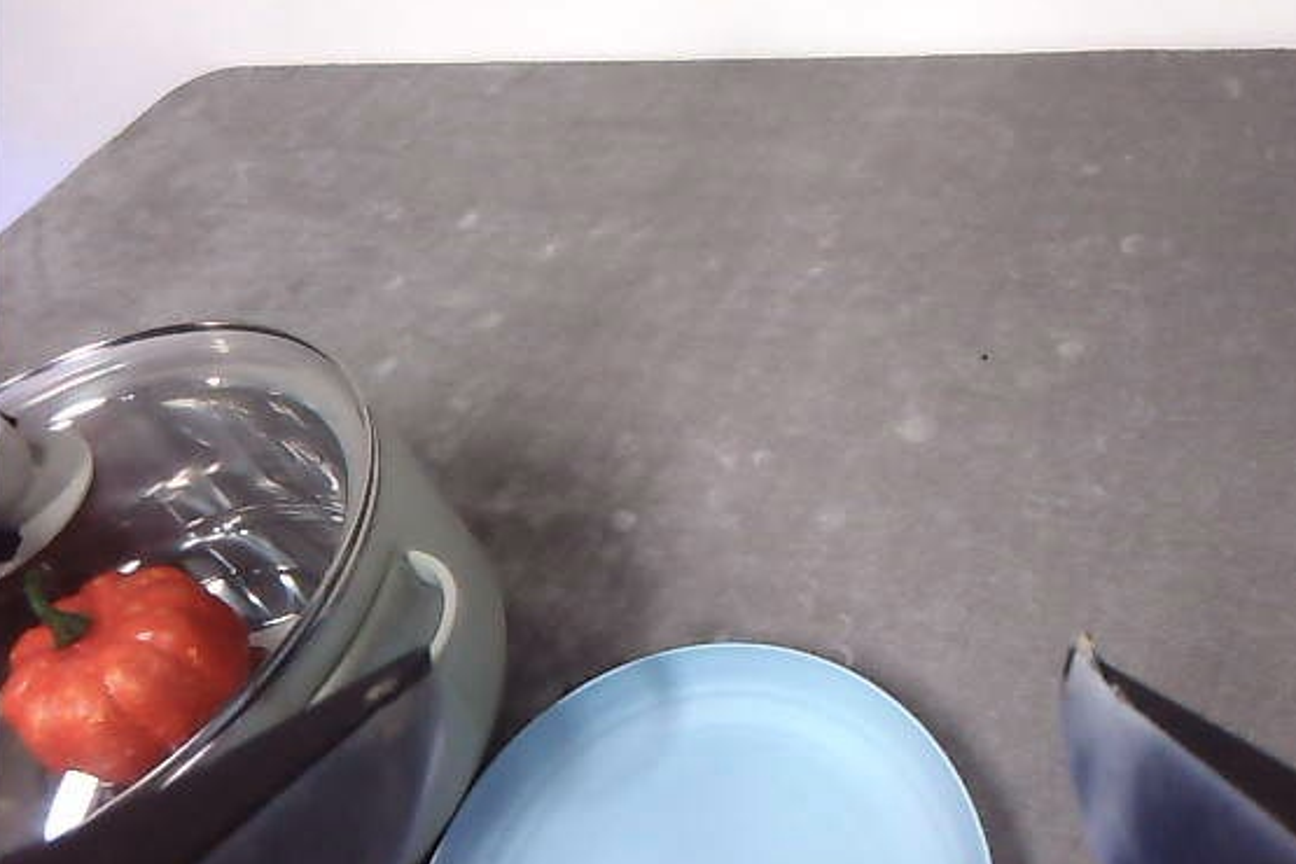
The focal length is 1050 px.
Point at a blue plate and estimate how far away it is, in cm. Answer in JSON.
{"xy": [720, 802], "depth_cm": 39.7}
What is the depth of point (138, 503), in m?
0.442
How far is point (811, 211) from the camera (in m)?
0.633
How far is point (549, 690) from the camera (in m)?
0.448
